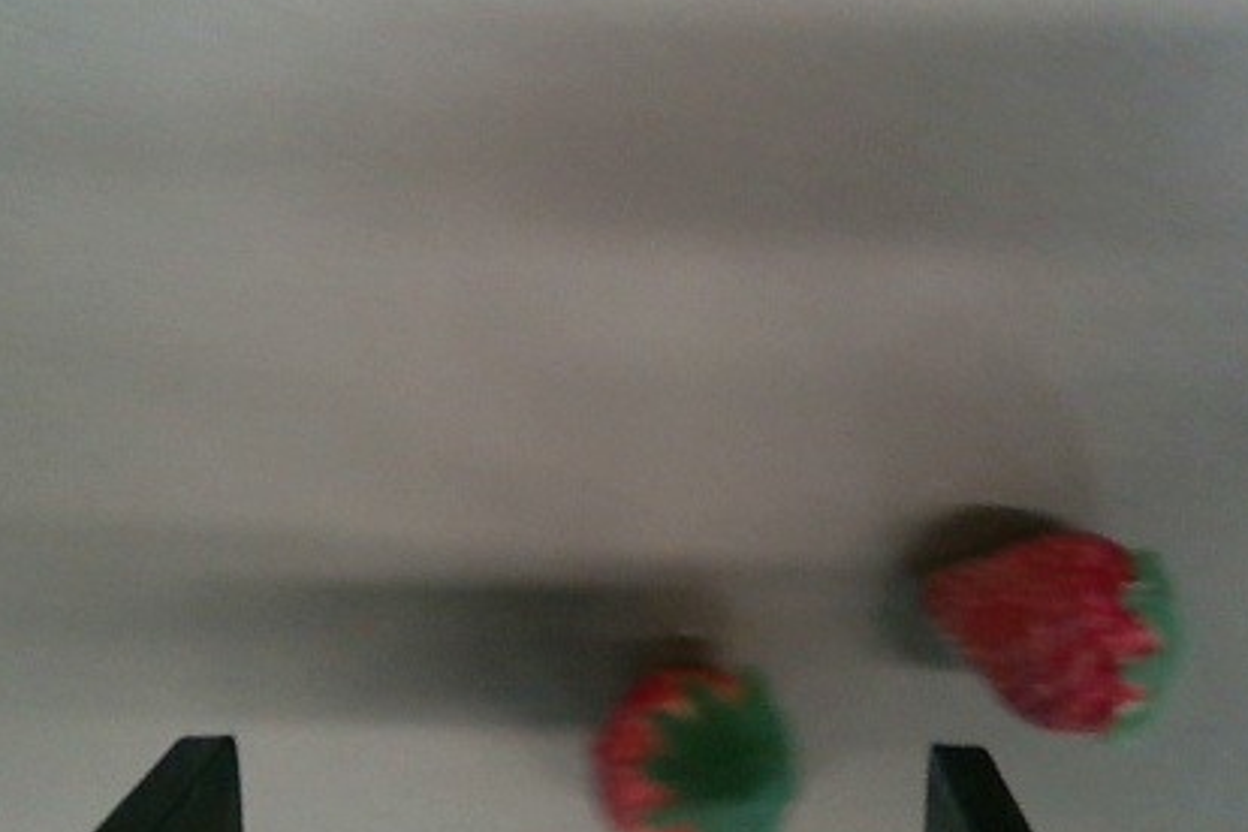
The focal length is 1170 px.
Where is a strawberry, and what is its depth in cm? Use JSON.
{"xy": [1062, 616], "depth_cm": 16.5}
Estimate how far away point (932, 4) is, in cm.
15.7
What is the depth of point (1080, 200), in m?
0.17
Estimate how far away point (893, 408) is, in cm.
17.9
